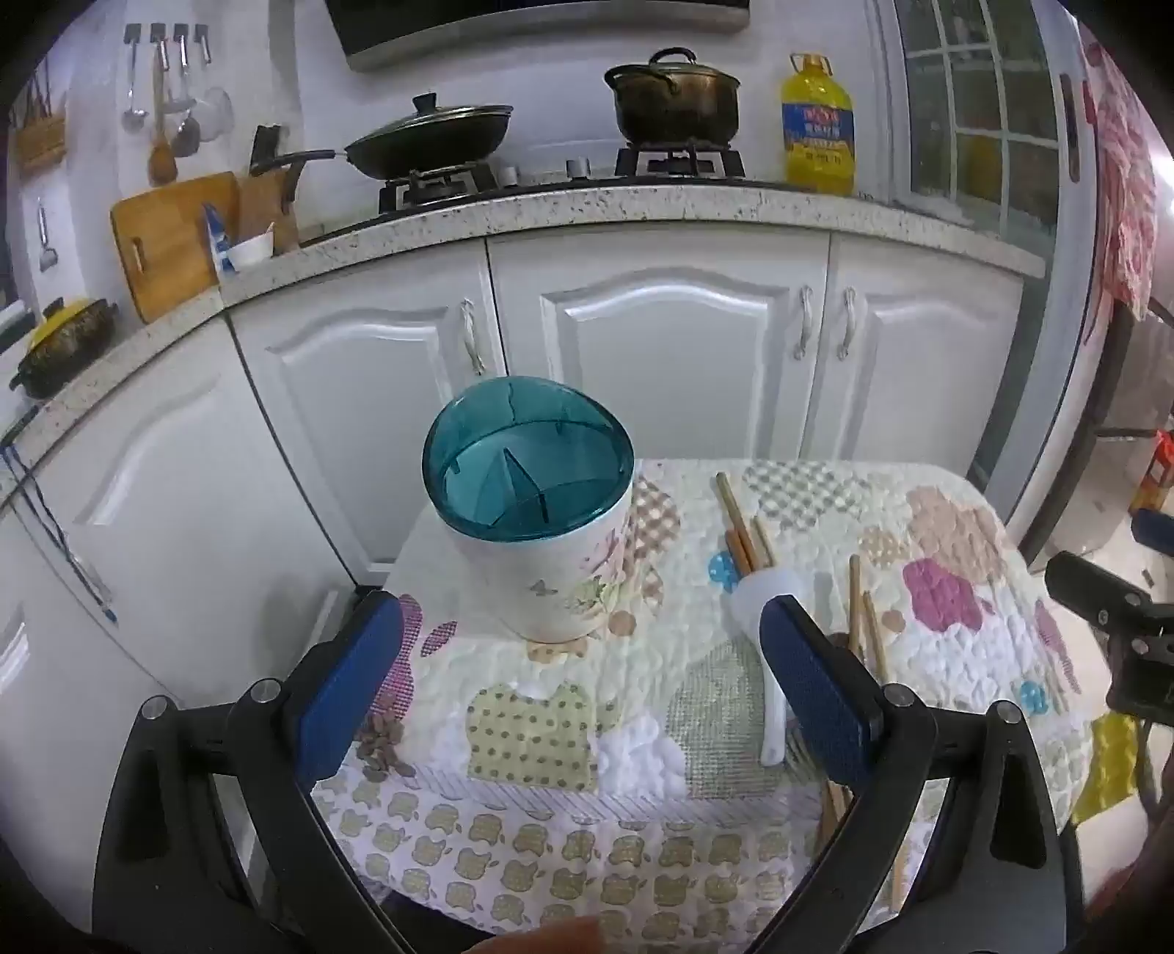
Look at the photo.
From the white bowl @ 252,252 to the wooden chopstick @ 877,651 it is one hundred twelve centimetres.
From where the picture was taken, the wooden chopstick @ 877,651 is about twenty-five centimetres away.
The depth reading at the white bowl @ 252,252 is sixty-five centimetres.
